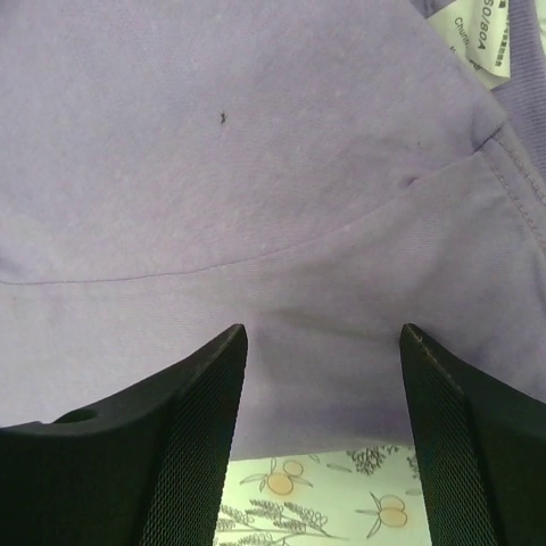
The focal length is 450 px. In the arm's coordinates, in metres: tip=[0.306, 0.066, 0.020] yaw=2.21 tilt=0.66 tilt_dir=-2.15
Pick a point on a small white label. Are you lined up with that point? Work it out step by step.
Small white label: pixel (471, 25)
Going straight down, the gripper lands at: (329, 326)
Gap right in the image ≈ 0.041 m
Gap up in the image ≈ 0.092 m
Image right, in the arm's axes = (cos(yaw), sin(yaw)) = (cos(2.21), sin(2.21)) = (-0.597, 0.803)
Image up, in the arm's axes = (-sin(yaw), cos(yaw)) = (-0.803, -0.597)
Move = gap right × image right + gap up × image up = 0.041 × (-0.597, 0.803) + 0.092 × (-0.803, -0.597) = (-0.098, -0.022) m
Target = tip + move = (0.306, 0.066) + (-0.098, -0.022) = (0.208, 0.044) m
Distance to move = √((-0.098)² + (-0.022)²) = 0.100 m
Lined up (within 0.02 m)? 0.100 ≥ 0.02, so no
